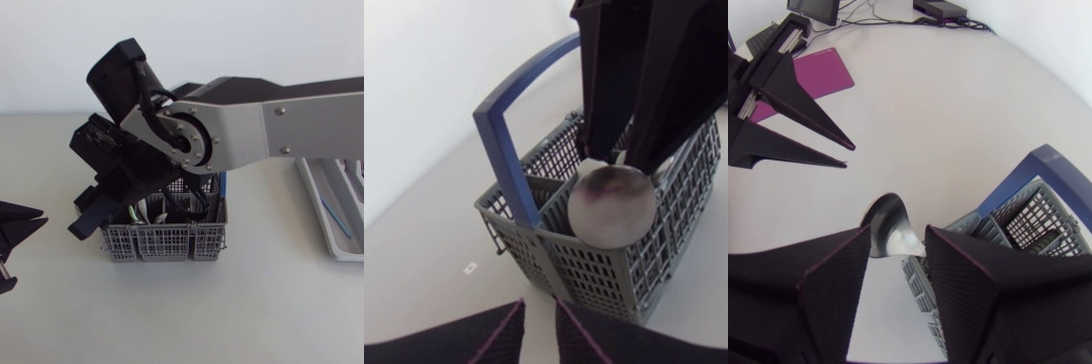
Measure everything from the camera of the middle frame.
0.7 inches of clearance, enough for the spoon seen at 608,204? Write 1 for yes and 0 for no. 0
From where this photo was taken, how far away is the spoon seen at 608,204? 5.1 inches
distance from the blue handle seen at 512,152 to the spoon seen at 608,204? 3.3 inches
